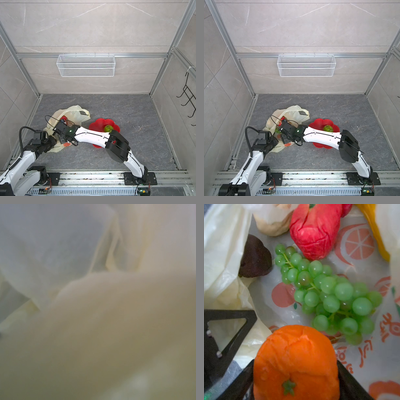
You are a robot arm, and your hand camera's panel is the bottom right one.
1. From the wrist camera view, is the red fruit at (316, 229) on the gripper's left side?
No.
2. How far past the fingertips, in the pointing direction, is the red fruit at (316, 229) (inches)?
About 3.3 inches.
